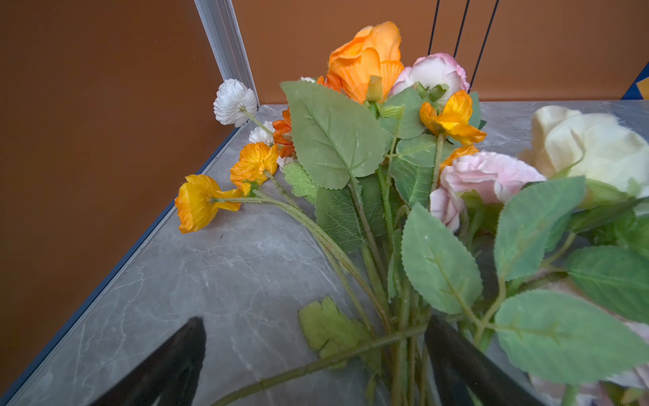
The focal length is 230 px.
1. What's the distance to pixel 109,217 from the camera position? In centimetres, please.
25.7 cm.
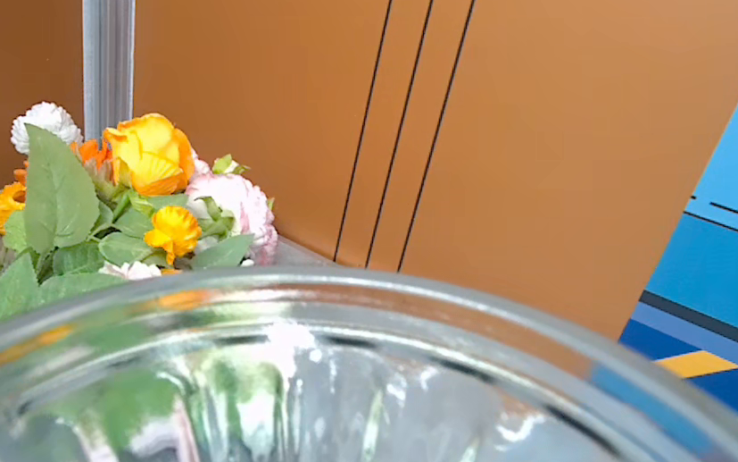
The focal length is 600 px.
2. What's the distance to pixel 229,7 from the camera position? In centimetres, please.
64.5 cm.
